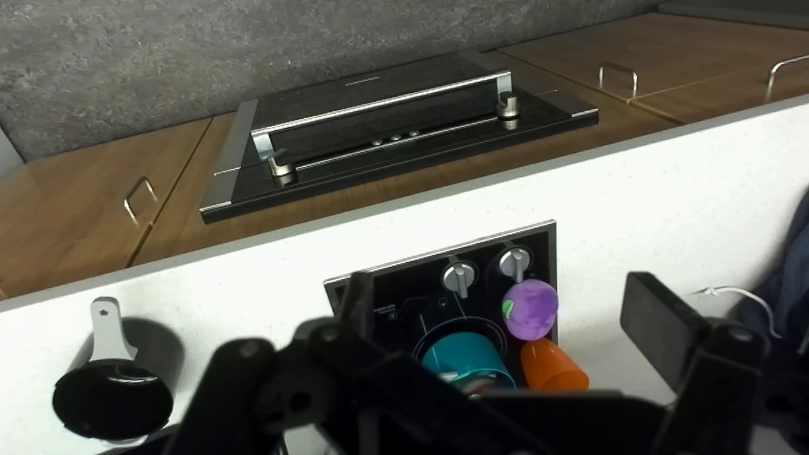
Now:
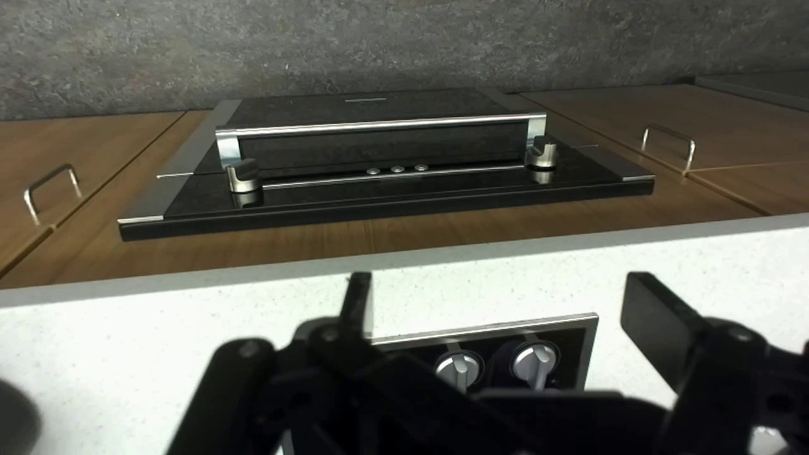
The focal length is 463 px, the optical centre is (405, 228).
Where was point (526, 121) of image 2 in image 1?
[494, 80]
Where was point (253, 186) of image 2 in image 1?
[289, 169]
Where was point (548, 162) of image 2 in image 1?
[513, 111]
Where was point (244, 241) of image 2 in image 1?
[292, 209]
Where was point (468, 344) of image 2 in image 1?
[463, 255]
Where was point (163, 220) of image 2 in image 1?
[231, 204]
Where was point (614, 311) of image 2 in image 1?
[567, 215]
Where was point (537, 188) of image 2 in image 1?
[505, 134]
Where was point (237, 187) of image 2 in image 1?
[278, 172]
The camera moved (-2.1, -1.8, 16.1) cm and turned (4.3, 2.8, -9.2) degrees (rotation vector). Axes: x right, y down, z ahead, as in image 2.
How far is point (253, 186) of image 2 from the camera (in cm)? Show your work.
In image 1: (289, 169)
Lens distortion: small
With the camera's turn undone = (289, 169) rotated by (-4.3, -2.8, 9.2) degrees = (274, 184)
Disparity in x = 274 - 253 = 21 px
Pixels from centre = 274 - 405 = -131 px
Depth = (focal length * move right - pixels from centre * move ahead) / disparity = (463 * (-2.1) - (-131) * 16.1) / 21 = (-972.3 - (-2109.1)) / 21 = 1136.8 / 21 = 54.1 cm
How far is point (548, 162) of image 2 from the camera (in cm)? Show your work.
In image 1: (513, 111)
Lens distortion: small
With the camera's turn undone = (513, 111) rotated by (-4.3, -2.8, 9.2) degrees = (502, 165)
Disparity in x = 502 - 548 = -46 px
Pixels from centre = 502 - 405 = 97 px
Depth = (focal length * move right - pixels from centre * move ahead) / disparity = (463 * (-2.1) - 97 * 16.1) / (-46) = (-972.3 - 1561.7) / (-46) = -2534 / (-46) = 55.1 cm
